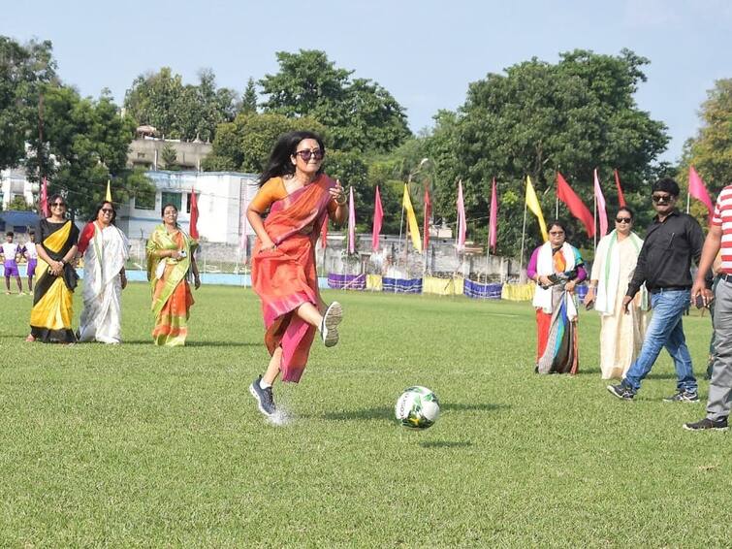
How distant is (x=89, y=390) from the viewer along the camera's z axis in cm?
938

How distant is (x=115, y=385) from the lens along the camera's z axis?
32.2ft

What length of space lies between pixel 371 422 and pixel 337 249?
201 ft

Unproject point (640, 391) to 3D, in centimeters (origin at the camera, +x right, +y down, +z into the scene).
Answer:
(265, 113, 1110)

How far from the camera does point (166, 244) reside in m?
14.7

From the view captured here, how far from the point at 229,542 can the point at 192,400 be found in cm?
449

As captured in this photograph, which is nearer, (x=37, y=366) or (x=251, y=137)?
(x=37, y=366)

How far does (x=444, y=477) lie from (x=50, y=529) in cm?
213

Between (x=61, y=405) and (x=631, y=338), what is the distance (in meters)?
6.64

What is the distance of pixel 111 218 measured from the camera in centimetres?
1496

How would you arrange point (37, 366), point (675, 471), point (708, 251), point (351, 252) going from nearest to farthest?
point (675, 471) < point (708, 251) < point (37, 366) < point (351, 252)

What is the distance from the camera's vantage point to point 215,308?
1055 inches

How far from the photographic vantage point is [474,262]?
69.8 m

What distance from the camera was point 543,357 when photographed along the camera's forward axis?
12.9 m

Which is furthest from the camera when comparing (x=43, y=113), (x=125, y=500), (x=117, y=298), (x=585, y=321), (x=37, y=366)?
(x=43, y=113)

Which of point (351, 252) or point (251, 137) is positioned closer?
point (351, 252)

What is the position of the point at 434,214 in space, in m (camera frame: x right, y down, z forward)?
(4.40, -3.81, 73.31)

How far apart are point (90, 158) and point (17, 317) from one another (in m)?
49.7

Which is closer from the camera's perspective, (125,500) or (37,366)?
(125,500)

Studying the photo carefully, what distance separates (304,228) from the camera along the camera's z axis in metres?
8.16

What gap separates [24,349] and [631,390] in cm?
702

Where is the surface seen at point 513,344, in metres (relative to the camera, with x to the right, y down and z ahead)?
(2.29, 1.09, 17.83)

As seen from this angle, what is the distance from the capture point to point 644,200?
63.9m
